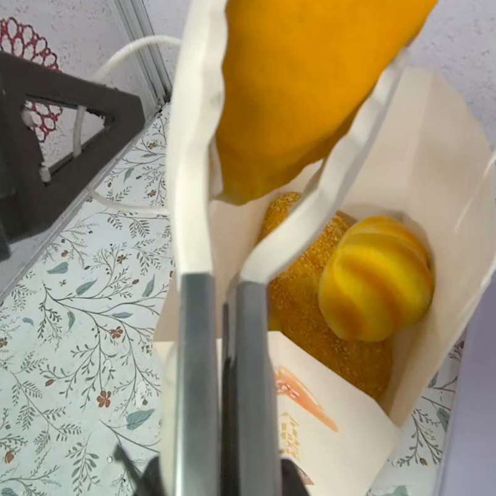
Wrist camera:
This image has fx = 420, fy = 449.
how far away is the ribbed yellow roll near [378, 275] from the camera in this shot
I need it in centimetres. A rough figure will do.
about 25 centimetres
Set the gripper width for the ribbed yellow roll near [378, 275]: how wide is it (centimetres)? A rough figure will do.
about 8 centimetres
